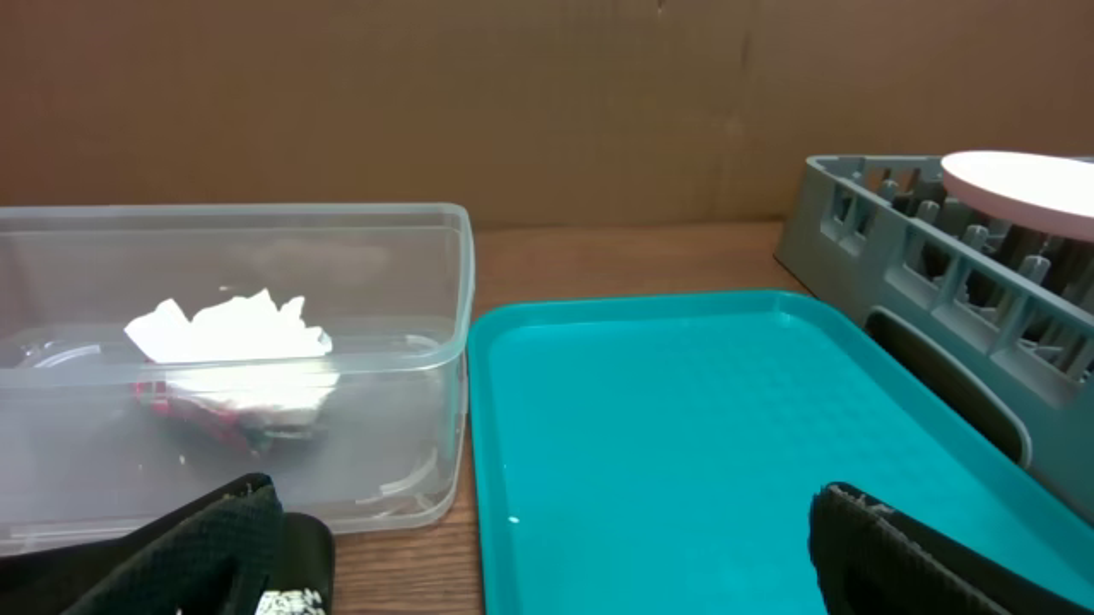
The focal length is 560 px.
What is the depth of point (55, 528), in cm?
25.5
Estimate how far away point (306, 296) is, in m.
0.398
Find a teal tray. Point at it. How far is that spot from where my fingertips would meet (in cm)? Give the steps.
Where the fingertips would meet: pixel (544, 505), depth: about 9.5 cm
Teal tray: pixel (674, 410), depth: about 36.3 cm
Ahead = object depth - fingertip depth = 36.3 - 9.5 = 26.8 cm
Right of the fingertips: about 8.2 cm
Down from the fingertips: about 3.3 cm
Total distance = sqrt(ahead^2 + right^2 + down^2) = sqrt(26.8^2 + 8.2^2 + 3.3^2) = 28.2 cm
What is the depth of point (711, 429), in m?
0.348
